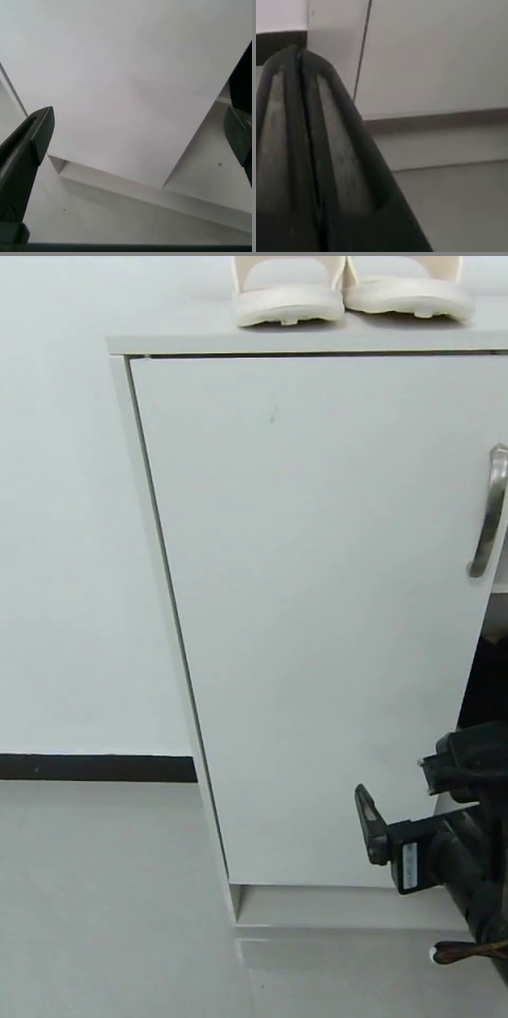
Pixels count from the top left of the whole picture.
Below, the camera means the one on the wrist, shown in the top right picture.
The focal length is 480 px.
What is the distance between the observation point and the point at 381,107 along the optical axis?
2.194 ft

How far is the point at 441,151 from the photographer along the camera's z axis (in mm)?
839

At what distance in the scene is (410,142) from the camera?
836 millimetres

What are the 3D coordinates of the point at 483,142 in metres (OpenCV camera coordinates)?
(0.164, 0.026, 0.877)

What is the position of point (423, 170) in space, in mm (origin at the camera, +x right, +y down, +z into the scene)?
(64, 73, 846)

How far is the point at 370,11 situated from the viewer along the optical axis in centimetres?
53.7

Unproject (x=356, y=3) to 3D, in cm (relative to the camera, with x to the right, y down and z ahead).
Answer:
(-2.9, -13.7, 53.7)

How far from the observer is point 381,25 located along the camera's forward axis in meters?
0.558

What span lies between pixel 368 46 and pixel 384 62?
1.46 inches

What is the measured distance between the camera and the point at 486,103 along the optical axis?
2.396 feet

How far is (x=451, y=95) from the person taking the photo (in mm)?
693

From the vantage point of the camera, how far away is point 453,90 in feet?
2.248

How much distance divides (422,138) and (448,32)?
280 millimetres

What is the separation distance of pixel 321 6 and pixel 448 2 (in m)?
0.224

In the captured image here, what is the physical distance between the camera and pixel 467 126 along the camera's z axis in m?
0.875

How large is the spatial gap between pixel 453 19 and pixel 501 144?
0.359 metres
